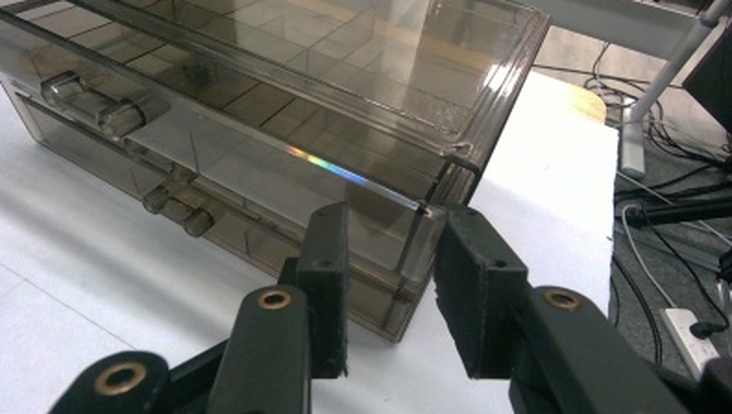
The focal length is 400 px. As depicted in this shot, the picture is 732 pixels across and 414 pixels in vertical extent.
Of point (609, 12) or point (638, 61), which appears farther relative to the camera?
point (638, 61)

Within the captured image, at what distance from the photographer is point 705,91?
4.754 ft

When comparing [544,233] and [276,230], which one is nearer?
[276,230]

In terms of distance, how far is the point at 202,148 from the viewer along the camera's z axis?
113 millimetres

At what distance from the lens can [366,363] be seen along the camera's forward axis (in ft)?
0.562

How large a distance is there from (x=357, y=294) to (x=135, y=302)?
0.099m

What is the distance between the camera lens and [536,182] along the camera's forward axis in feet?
0.871

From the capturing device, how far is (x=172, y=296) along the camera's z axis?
178 mm

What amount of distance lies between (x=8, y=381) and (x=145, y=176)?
0.097 metres

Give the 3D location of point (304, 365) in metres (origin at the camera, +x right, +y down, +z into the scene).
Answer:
(-0.009, 0.022, 0.055)

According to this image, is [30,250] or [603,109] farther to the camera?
[603,109]

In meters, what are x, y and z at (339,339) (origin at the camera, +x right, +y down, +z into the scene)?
(-0.005, 0.025, 0.074)

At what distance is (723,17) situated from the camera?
1380mm

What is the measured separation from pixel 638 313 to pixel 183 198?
3.771ft

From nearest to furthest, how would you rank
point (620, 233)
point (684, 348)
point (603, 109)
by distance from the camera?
1. point (603, 109)
2. point (684, 348)
3. point (620, 233)

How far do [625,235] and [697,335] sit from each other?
31.4 centimetres

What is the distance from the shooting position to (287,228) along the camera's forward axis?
163 mm

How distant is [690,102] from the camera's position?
5.991 ft

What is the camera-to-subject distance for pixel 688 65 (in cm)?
193.3

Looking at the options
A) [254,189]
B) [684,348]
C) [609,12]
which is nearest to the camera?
[254,189]

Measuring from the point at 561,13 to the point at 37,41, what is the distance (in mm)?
1640

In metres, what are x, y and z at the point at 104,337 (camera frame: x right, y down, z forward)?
(-0.109, 0.054, 0.162)
